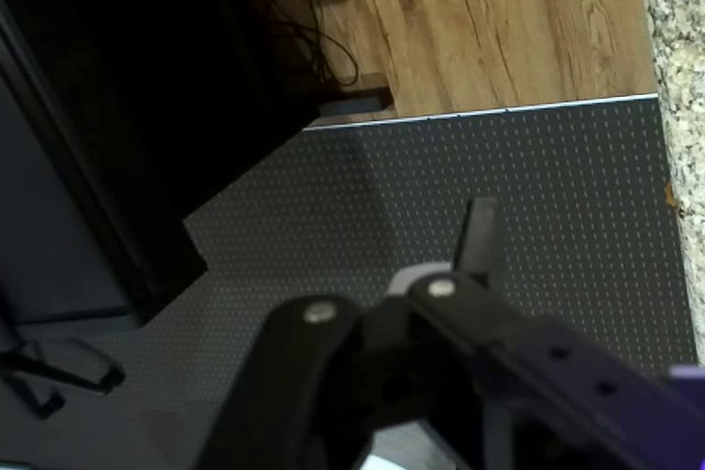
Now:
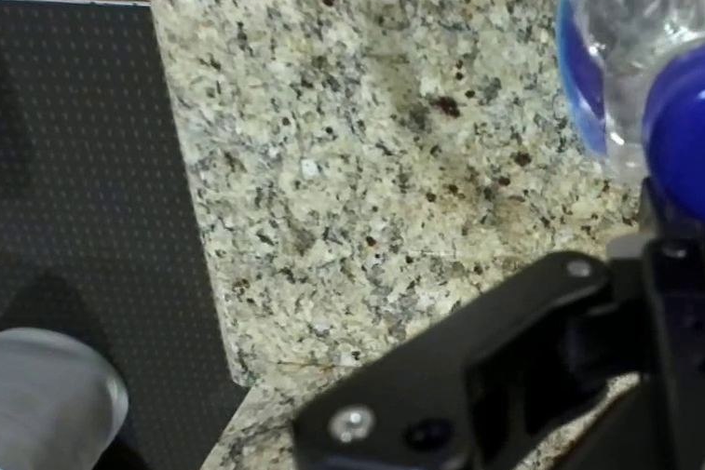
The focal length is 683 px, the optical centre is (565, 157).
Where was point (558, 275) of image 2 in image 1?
on the gripper
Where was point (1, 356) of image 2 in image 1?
hidden
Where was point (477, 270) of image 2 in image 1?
out of view
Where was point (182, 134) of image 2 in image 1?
[699, 317]
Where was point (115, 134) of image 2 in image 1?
[451, 213]
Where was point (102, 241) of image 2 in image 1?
hidden
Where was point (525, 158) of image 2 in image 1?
out of view
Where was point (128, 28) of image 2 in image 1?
[455, 134]
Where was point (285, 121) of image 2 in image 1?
out of view
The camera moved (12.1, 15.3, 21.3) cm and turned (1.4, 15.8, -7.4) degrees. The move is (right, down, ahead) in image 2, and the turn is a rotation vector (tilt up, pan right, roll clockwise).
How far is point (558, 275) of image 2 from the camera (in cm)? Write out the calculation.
In image 1: it moves with the camera, so can't triangulate
Depth ≈ 11.8 cm
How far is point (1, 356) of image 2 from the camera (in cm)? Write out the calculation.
In image 1: hidden, so can't triangulate
Depth ≈ 139.5 cm
